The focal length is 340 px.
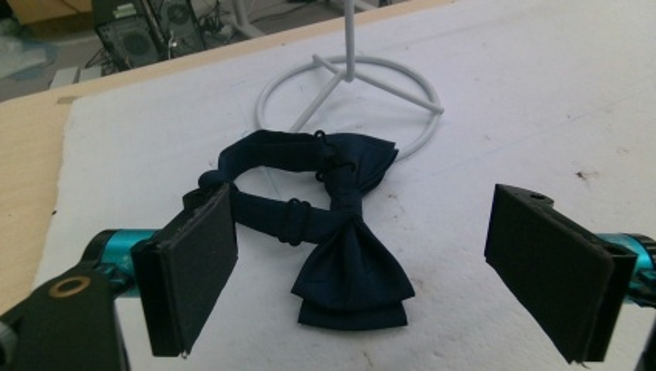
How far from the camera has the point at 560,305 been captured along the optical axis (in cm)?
7.1

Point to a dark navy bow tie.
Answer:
(348,268)

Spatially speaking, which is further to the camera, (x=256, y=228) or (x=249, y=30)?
(x=249, y=30)

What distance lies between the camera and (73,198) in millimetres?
208

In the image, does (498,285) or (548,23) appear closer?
(498,285)

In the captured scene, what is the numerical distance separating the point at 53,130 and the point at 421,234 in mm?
301

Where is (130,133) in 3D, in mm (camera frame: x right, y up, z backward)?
(-146, 38, -248)

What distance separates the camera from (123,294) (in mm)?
71

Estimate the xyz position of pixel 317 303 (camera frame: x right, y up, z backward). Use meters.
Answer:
(-0.004, -0.053, -0.148)

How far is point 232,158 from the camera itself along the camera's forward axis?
0.674ft

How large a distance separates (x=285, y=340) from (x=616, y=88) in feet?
0.978

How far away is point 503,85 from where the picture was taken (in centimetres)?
26.4

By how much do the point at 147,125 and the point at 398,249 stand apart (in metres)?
0.205

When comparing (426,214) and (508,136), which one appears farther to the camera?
(508,136)

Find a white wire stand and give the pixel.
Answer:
[347, 76]

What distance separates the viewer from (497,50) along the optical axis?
299mm

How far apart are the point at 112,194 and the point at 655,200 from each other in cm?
31.9

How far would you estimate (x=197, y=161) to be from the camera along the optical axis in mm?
225

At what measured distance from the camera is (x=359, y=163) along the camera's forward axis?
0.192 meters
